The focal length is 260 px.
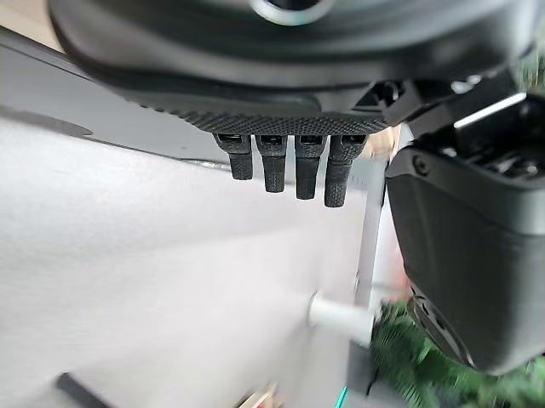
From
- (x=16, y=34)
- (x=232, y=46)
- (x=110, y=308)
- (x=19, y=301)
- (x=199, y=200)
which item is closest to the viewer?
(x=232, y=46)

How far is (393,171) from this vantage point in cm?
7.3

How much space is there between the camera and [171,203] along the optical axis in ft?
2.436

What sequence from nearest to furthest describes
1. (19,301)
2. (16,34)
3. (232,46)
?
1. (232,46)
2. (16,34)
3. (19,301)

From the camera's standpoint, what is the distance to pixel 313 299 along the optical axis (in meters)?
1.863

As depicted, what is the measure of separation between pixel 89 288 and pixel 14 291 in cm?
12.9

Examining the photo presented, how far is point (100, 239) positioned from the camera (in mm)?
585

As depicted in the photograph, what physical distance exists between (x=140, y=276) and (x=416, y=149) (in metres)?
0.768

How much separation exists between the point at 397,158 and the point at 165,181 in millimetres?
749

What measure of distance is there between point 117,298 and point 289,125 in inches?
28.81

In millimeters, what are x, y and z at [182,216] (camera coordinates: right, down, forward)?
(-311, 7, 782)

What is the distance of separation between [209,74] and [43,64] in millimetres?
251

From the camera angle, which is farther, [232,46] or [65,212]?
[65,212]

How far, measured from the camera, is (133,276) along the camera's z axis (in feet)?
2.188

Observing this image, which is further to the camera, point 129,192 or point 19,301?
point 129,192

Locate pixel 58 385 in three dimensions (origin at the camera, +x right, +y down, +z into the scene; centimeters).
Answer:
(-46.5, 35.2, 51.9)

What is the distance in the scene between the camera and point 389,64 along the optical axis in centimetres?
4.6

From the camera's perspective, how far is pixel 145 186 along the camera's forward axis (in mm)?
669

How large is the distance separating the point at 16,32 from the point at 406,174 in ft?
0.762

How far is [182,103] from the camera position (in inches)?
2.41

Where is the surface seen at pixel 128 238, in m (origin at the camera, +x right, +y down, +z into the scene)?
(-0.392, 0.061, 0.645)

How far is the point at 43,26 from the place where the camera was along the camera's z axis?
0.148 m
